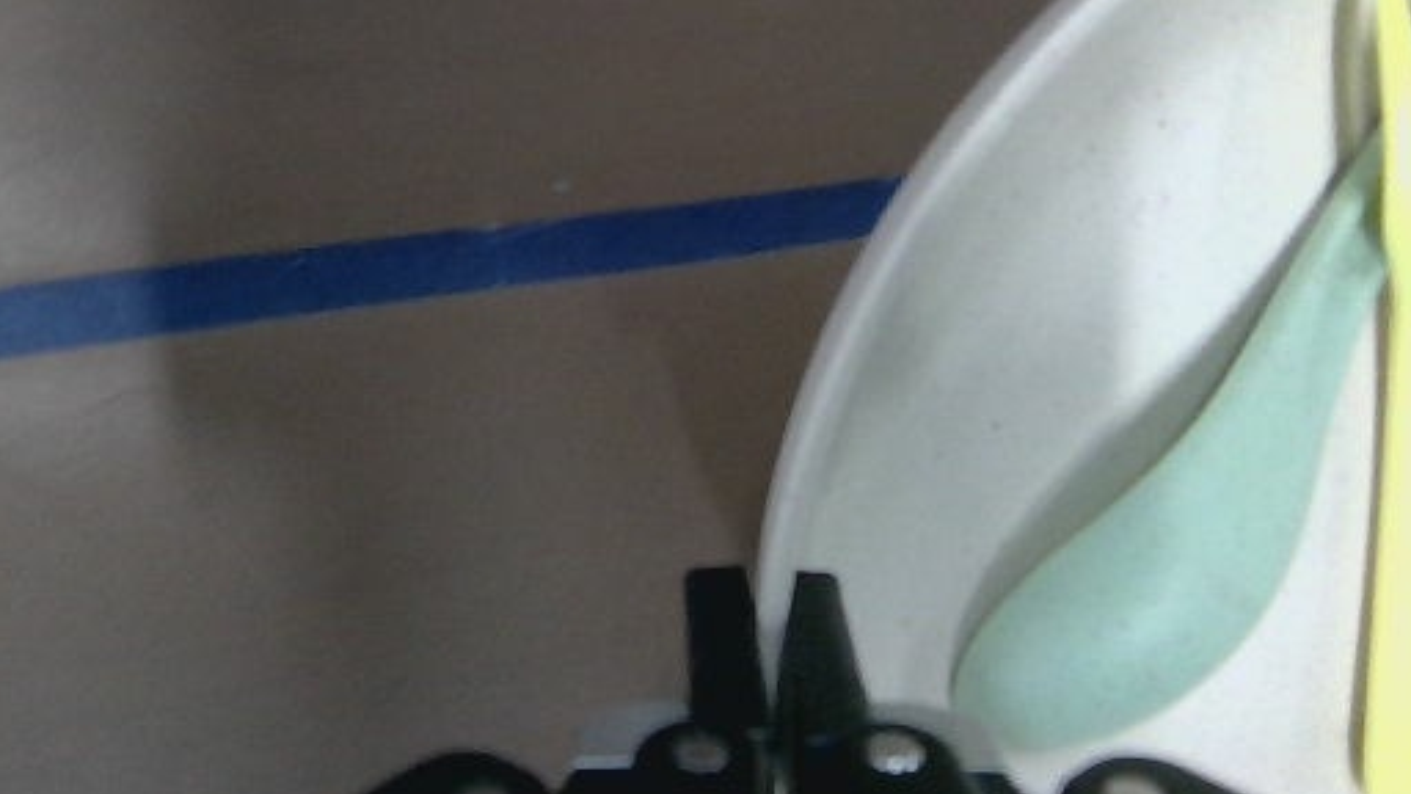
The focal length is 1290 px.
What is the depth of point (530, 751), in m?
0.23
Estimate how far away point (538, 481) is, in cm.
22.2
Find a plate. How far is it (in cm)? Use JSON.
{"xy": [1059, 279], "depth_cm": 17.2}
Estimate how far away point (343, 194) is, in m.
0.20
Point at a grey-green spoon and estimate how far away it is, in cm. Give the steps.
Position in the image: (1164, 583)
Edges: (1020, 746), (1374, 303)
Apparent span = sqrt((1374 - 1020)^2 + (746 - 303)^2) = 567 px
Physical span ≈ 8.2 cm
Distance from the camera = focal length * physical span / apparent span = 1290 * 8.2 / 567 = 18.7 cm
